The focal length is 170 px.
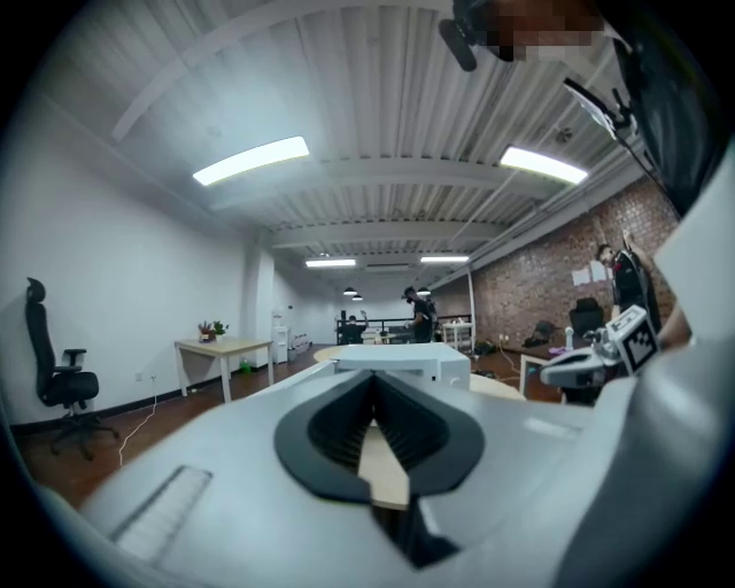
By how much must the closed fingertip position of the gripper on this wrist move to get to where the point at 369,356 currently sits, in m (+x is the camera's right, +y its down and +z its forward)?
(-0.007, 0.179, 0.444)

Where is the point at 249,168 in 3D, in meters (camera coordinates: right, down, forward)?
(-1.004, -1.003, 1.129)

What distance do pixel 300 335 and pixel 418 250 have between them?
4100mm

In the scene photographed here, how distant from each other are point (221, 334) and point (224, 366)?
2.694ft

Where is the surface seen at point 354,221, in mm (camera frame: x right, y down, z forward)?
(-273, -1239, 3146)

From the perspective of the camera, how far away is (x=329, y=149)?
5.255ft

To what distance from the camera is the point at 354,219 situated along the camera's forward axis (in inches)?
122.10

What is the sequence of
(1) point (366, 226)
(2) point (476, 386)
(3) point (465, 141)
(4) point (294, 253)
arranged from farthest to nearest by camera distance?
(4) point (294, 253) > (1) point (366, 226) > (3) point (465, 141) > (2) point (476, 386)

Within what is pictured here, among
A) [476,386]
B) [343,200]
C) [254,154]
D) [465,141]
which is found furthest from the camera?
[343,200]

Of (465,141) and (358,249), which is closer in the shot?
(465,141)

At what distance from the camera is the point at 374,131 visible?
1.403m

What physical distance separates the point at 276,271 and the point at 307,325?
2.034 metres

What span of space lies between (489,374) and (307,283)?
4.816 metres

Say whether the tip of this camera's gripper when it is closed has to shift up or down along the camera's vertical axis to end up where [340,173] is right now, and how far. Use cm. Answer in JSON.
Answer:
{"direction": "up", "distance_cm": 131.5}

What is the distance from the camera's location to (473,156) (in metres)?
1.603

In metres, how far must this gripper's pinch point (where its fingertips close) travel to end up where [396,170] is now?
2.109

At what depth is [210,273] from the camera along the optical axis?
2.093 m

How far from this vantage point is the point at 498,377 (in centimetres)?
206.9

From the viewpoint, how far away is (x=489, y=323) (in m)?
3.886

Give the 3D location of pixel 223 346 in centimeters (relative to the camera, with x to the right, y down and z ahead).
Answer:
(-163.6, 67.1, 156.8)

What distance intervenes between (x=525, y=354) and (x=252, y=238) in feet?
19.199

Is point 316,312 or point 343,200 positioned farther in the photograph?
point 316,312

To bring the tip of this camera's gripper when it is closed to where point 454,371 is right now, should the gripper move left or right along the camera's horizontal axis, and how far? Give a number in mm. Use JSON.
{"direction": "right", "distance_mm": 238}

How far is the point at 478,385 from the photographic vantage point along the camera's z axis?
0.681 m

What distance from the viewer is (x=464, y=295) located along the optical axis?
4769 mm

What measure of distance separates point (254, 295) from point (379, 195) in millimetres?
2775

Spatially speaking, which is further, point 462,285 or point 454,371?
point 462,285
